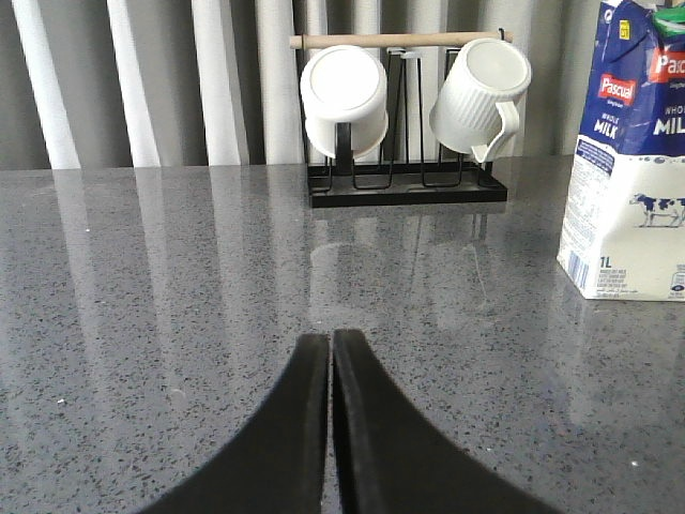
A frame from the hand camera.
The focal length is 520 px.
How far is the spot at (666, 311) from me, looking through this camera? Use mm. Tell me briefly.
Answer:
Estimated at 368 millimeters.
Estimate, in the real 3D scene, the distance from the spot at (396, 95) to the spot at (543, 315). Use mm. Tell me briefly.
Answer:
Just about 415 millimeters.
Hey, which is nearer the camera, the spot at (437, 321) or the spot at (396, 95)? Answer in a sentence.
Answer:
That's the spot at (437, 321).
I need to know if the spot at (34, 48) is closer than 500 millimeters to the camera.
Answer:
no
